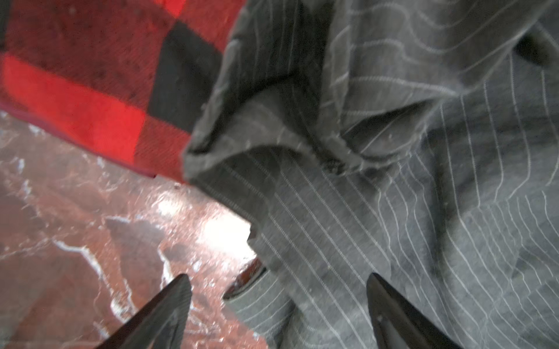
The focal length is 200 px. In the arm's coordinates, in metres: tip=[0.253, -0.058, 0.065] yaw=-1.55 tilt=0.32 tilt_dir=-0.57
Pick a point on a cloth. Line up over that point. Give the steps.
Cloth: at (441, 181)
Spot straight below the gripper: (267, 247)
Error right in the image ~ 0.127 m
Error up in the image ~ 0.034 m
Image right, in the arm's axes = (cos(yaw), sin(yaw)) = (cos(-1.55), sin(-1.55)) = (0.021, -1.000)
Image up, in the arm's axes = (-sin(yaw), cos(yaw)) = (1.000, 0.021)
Move = error right * image right + error up * image up = 0.127 * (0.021, -1.000) + 0.034 * (1.000, 0.021) = (0.037, -0.126) m
Goal = tip + move = (0.253, -0.058) + (0.037, -0.126) = (0.290, -0.184) m
Distance to move = sqrt(0.037**2 + (-0.126)**2) = 0.131 m
Lined up to begin with (within 0.02 m)? 0.131 >= 0.02, so no
